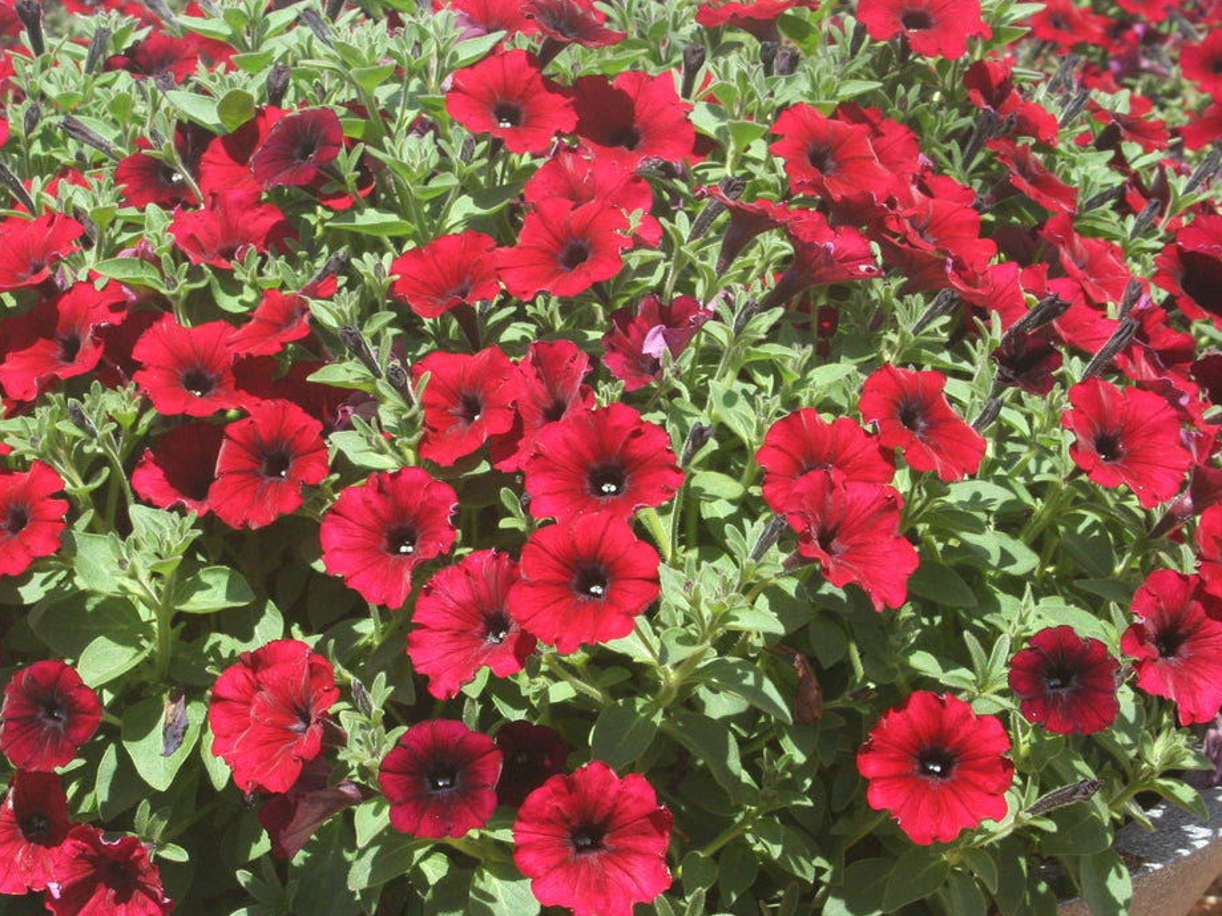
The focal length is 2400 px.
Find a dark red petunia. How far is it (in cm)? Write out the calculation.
Pixel: (595, 843)
Edges: (521, 804), (670, 883)
Span in the image = sqrt((670 - 521)^2 + (883 - 804)^2) = 169 px
Actual span ≈ 6.2 cm
Depth = focal length * actual span / span in the image = 2400 * 6.2 / 169 = 88.0 cm
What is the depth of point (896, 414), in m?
0.931
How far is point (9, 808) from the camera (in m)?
0.950
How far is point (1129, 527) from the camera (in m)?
0.970
